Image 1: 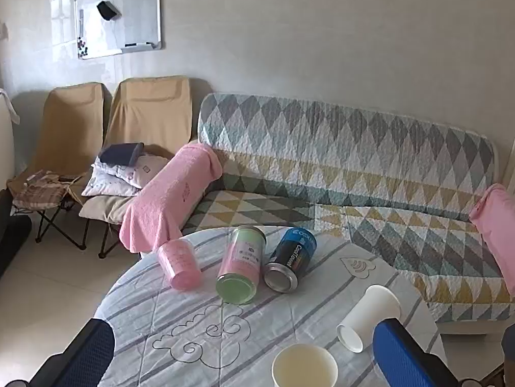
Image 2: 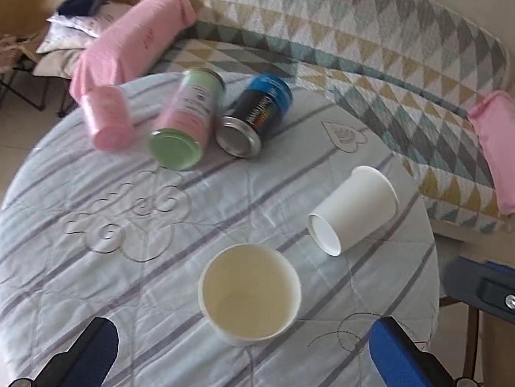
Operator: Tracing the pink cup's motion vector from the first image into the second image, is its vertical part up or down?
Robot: up
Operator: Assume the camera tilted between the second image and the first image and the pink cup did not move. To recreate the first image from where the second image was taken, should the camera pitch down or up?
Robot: up
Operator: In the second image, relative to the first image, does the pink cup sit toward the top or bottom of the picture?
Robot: top
